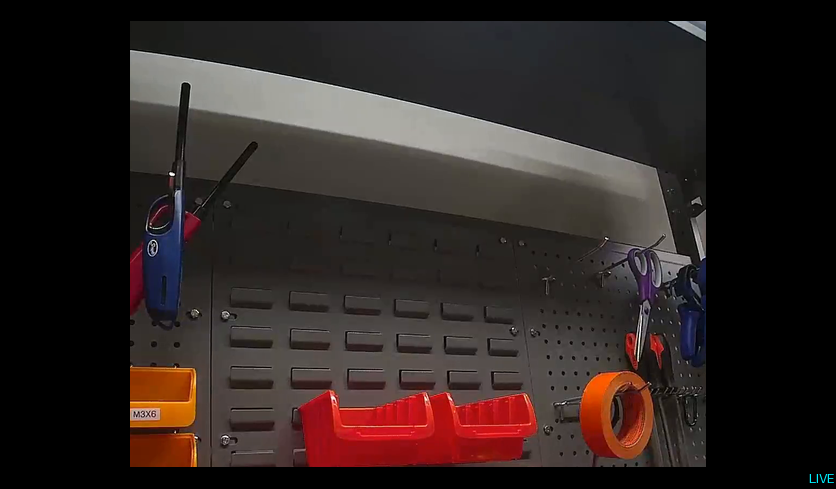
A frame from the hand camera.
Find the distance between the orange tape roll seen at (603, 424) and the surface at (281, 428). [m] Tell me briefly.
Just about 0.408 m.
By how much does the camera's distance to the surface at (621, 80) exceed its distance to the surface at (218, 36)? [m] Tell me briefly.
It's 0.137 m deeper.
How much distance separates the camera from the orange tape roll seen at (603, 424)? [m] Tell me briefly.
0.646 m, roughly.
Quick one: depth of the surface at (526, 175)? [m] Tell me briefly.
It's 1.111 m away.
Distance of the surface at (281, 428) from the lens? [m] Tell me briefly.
0.588 m from the camera.
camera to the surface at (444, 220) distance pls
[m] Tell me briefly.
About 0.825 m.
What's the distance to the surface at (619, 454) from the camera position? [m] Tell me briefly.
0.643 m.
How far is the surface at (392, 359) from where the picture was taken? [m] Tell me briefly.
Around 0.688 m.
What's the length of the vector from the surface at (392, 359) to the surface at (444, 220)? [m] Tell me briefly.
Close to 0.244 m.
